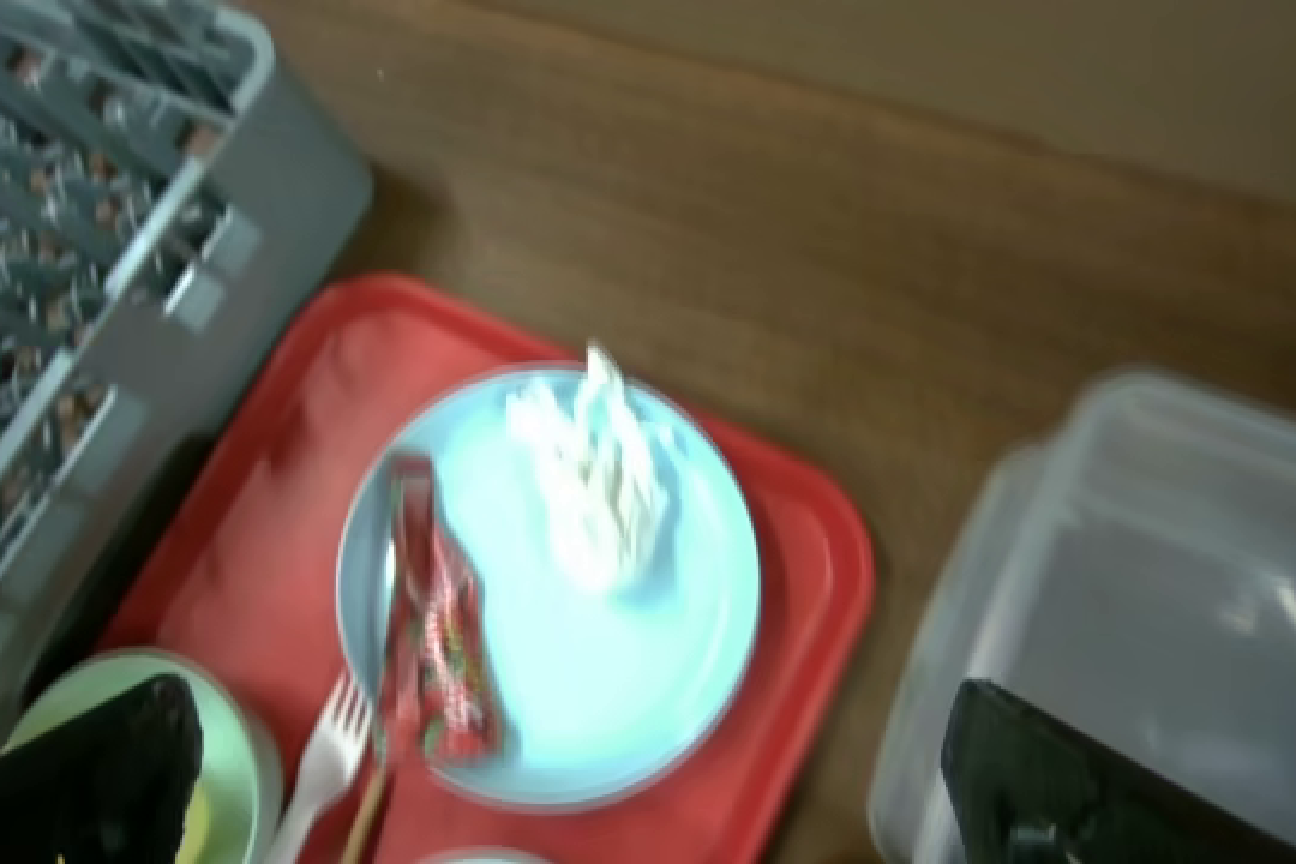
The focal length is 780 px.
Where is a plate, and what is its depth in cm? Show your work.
Location: (618, 668)
Endpoints: (415, 421), (693, 745)
Apparent span = √((693 − 415)² + (745 − 421)²) = 427 px
Actual span ≈ 18.4 cm
Distance from the camera = focal length × actual span ÷ apparent span = 780 × 18.4 ÷ 427 = 33.6 cm
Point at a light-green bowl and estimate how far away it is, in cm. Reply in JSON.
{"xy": [238, 759], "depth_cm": 30.9}
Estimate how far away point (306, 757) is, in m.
0.342
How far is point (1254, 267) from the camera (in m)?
0.354
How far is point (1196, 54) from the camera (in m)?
0.310
